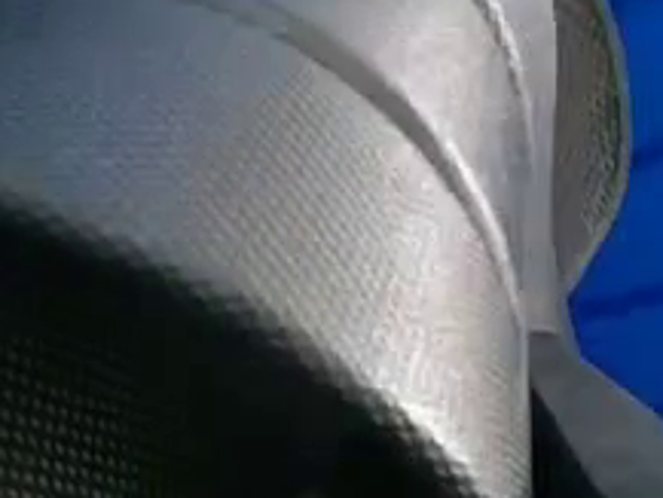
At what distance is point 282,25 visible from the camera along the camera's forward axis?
0.086 meters

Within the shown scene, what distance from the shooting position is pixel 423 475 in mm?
70

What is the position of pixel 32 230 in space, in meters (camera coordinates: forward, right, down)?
(0.065, -0.019, -0.001)

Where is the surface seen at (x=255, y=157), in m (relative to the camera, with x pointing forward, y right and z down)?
(0.074, -0.005, -0.007)

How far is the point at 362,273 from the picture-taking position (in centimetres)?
7.2

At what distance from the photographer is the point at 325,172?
7.6cm

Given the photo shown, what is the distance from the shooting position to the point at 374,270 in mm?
73

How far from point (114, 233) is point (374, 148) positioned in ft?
0.082

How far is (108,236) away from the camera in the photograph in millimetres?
65

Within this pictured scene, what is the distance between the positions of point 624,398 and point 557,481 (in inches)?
0.52

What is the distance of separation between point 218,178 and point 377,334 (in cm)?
1.6

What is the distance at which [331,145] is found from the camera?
79 mm

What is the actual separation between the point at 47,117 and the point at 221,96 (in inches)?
0.52

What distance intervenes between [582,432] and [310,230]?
0.028 meters

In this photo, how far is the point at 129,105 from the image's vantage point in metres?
0.074

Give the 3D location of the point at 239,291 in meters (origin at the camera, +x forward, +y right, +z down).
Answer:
(0.065, -0.006, 0.003)

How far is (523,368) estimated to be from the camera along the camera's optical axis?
0.087 metres
